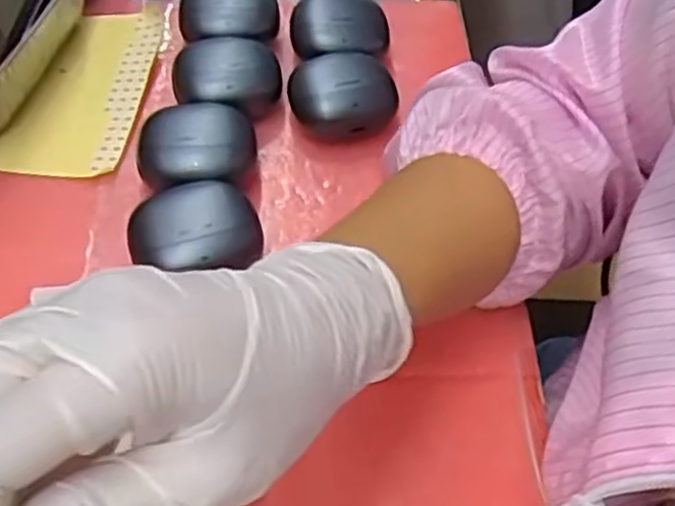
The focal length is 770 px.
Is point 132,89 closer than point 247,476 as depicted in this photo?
No

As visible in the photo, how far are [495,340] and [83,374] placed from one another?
0.679 feet

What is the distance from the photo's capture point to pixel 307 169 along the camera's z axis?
400mm

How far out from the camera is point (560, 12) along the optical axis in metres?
1.53

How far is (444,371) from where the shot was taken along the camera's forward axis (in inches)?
13.25

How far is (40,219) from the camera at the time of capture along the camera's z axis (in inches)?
14.79

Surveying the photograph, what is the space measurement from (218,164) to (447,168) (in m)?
0.12

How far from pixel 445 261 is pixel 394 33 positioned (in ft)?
0.74

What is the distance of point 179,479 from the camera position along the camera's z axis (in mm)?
204

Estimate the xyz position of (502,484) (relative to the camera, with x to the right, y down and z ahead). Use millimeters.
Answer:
(67, 92, 317)

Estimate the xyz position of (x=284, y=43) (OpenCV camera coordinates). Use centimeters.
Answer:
(-3.2, -12.8, 45.7)

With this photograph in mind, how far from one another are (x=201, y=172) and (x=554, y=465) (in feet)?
0.67

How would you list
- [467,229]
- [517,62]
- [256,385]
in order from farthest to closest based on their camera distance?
[517,62] → [467,229] → [256,385]

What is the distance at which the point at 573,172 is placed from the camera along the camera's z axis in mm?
309

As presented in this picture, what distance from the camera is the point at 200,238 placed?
1.108ft

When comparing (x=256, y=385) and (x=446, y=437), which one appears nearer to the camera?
(x=256, y=385)

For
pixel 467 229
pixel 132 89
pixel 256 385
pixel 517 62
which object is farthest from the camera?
pixel 132 89

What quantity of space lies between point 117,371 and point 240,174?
7.98 inches

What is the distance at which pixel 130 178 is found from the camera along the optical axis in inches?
15.40

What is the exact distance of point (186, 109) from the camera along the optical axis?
0.39 m

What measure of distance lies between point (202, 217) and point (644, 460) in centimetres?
20.6

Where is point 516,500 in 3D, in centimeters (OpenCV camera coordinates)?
(7.2, 9.7, 31.3)
